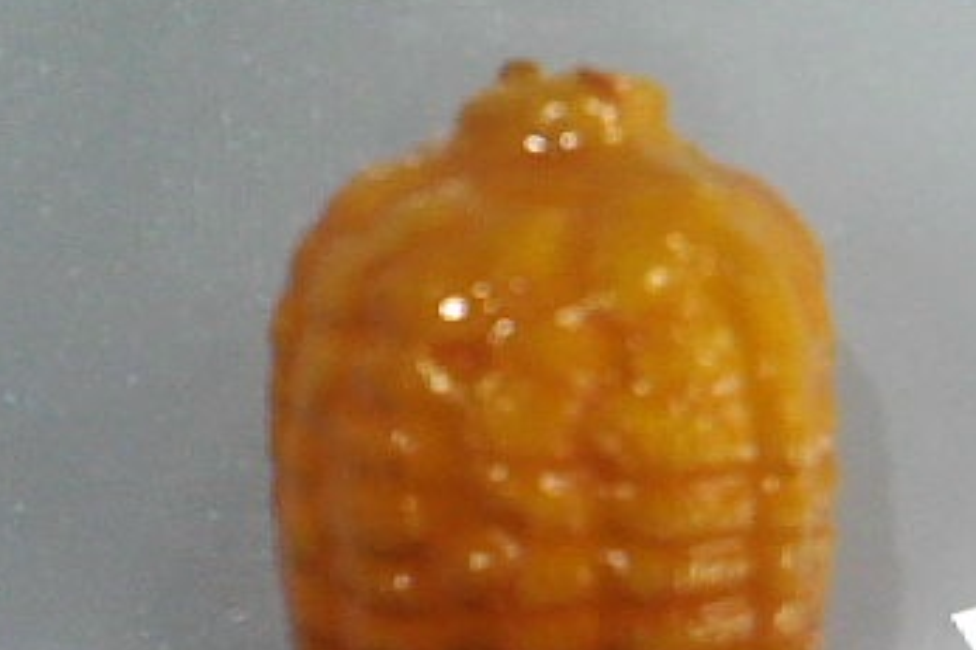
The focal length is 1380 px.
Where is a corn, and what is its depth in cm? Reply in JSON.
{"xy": [558, 409], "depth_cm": 8.5}
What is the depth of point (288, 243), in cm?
12.9
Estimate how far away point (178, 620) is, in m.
0.14
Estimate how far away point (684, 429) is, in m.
0.09
